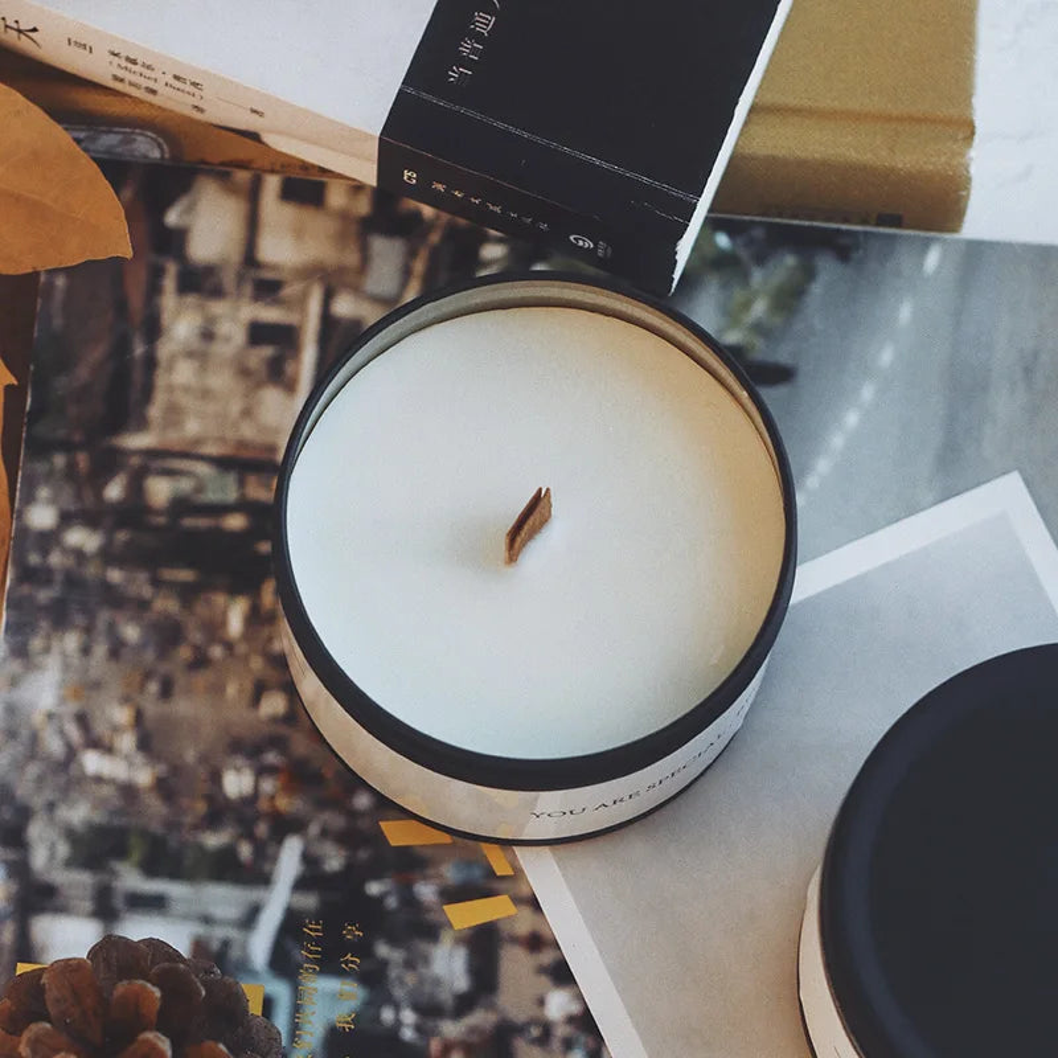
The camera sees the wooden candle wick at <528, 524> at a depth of 0.321 metres.
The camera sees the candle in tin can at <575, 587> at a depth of 0.329 metres.
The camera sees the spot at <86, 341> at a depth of 0.391 metres.
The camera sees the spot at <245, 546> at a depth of 0.381 metres.
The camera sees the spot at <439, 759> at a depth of 0.312 metres.
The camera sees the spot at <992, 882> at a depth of 0.308 metres.
